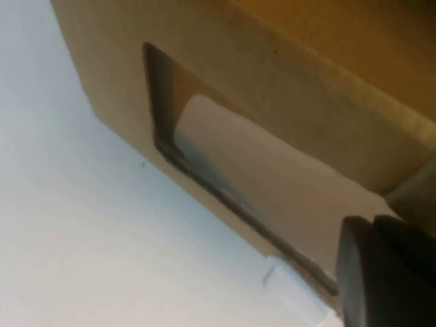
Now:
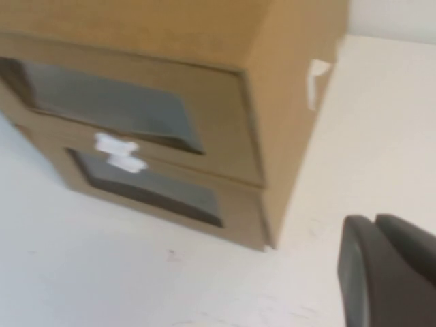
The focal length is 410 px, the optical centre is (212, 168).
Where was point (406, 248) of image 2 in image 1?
on the gripper
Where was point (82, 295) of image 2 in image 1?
[197, 259]
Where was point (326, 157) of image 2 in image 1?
out of view
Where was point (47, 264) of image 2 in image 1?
[157, 201]
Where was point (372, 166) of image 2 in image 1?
out of view
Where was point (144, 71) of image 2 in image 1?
out of view
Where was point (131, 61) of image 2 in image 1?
out of view
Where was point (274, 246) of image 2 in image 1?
out of view
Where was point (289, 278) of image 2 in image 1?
out of view
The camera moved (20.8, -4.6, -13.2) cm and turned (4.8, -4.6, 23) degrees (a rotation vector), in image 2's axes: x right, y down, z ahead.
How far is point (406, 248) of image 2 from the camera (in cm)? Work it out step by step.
Same point in image 1: it moves with the camera, so can't triangulate
Estimated depth ≈ 9.3 cm
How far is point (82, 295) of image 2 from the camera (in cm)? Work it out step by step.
Same point in image 1: (197, 259)
Lens distortion: small
Corrected for the turn = (197, 259) rotated by (-4.8, 4.6, -23) degrees = (274, 287)
Disparity in x = 274 − 82 = 192 px
Pixels from centre = 274 − 212 = 62 px
Depth = (focal length × move right − pixels from centre × move ahead) ÷ disparity = (410 × 20.8 − 62 × (-13.2)) ÷ 192 = (8528 − (-818.4)) ÷ 192 = 9346.4 ÷ 192 = 48.7 cm
